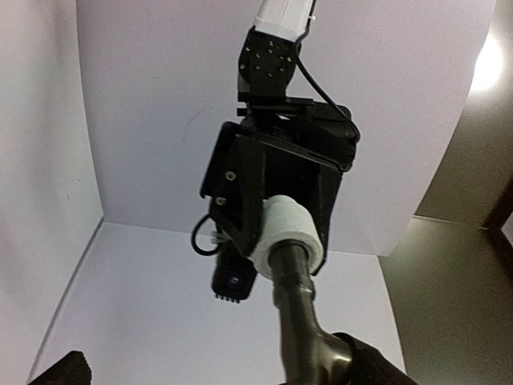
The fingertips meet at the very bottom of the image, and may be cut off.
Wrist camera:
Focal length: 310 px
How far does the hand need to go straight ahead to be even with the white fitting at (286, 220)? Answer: About 78 millimetres.
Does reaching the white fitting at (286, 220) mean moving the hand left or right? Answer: I'm going with right.
